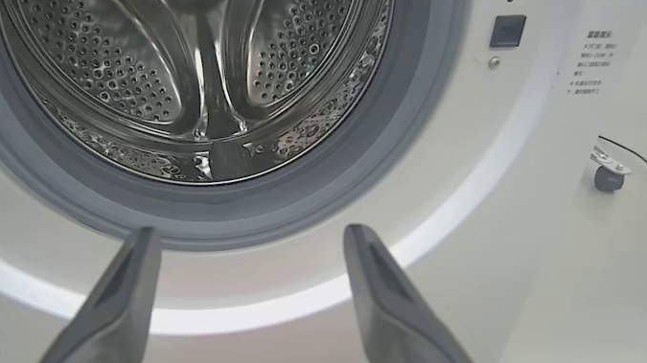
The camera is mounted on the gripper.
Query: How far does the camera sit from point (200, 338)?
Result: roughly 37.1 cm
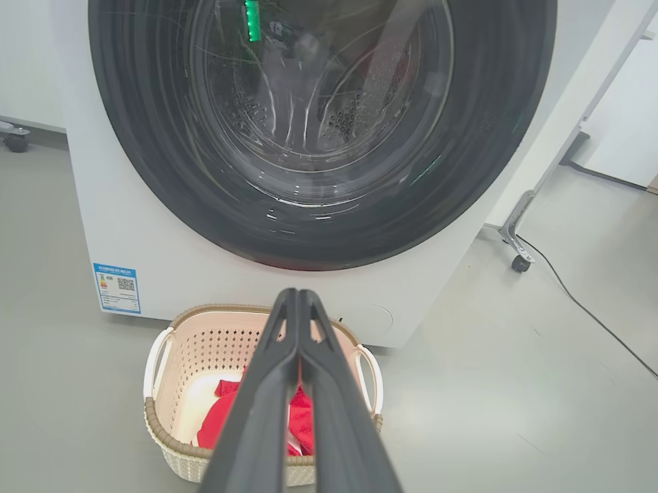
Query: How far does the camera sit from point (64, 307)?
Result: roughly 52.7 cm
